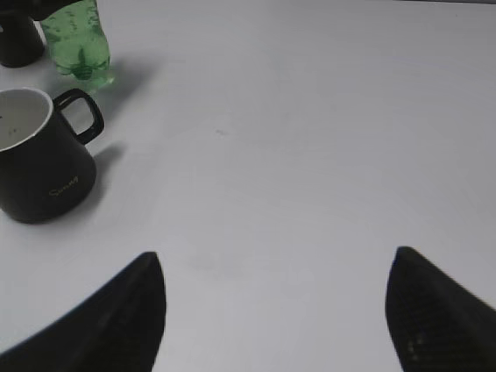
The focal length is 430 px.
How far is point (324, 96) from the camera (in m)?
0.49
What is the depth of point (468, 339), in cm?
7.8
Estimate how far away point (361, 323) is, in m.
0.33
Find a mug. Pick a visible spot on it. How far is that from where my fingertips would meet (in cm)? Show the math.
Where the fingertips would meet: pixel (278, 285), depth ≈ 12.1 cm
Mug: pixel (39, 158), depth ≈ 34.4 cm
Forward = object depth - fingertip depth = 34.4 - 12.1 = 22.3 cm
Right of the fingertips ≈ -19.1 cm
Down from the fingertips ≈ -5.4 cm
Straight-line distance = √(forward² + right² + down²) = √(22.3² + (-19.1)² + (-5.4)²) = 29.9 cm
